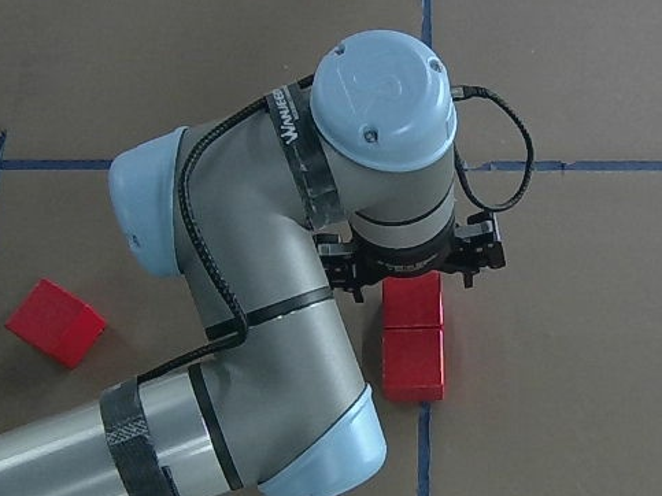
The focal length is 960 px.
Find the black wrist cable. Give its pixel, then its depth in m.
(458, 92), 0.928 m
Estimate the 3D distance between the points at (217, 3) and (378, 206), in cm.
49.4
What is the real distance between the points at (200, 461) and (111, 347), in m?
0.36
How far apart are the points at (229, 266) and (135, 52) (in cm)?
50.6
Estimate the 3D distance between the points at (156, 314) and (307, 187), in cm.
37.5
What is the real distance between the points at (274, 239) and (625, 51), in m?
0.54
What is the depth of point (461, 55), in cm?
94.2
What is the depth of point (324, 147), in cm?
52.0
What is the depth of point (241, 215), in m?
0.52
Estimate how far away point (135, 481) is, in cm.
49.7
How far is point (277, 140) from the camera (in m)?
0.52
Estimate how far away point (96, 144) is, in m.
0.90
